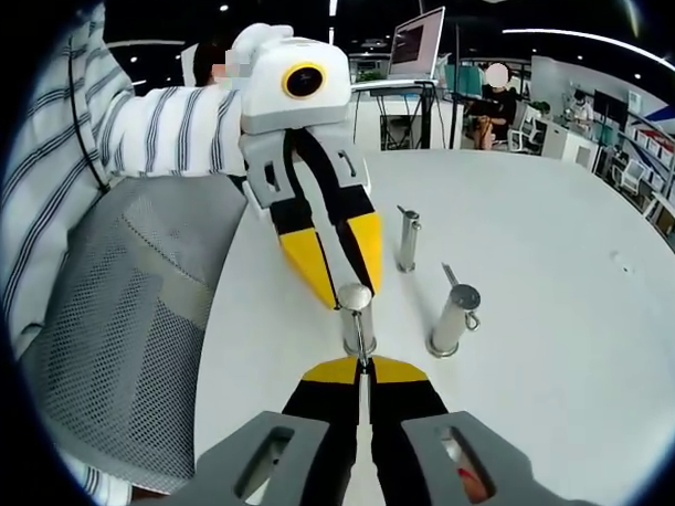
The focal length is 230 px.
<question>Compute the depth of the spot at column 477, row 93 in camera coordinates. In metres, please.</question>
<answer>1.139 metres</answer>
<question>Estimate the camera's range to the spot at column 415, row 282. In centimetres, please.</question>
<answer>21.2 centimetres</answer>
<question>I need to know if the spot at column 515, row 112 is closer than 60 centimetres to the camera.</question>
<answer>no</answer>
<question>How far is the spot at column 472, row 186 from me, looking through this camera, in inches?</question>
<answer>13.7 inches</answer>
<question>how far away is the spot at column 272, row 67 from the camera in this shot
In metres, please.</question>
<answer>0.099 metres</answer>
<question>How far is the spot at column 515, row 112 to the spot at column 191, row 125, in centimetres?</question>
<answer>238.4 centimetres</answer>
